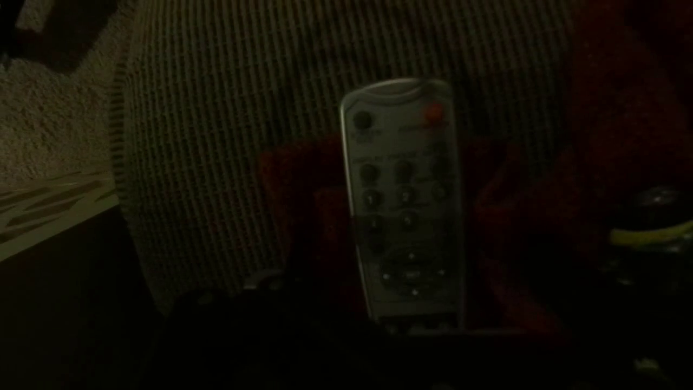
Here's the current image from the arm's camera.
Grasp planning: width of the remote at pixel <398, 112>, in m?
0.04 m
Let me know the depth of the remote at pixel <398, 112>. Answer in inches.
6 in
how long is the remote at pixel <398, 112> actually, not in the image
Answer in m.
0.09 m
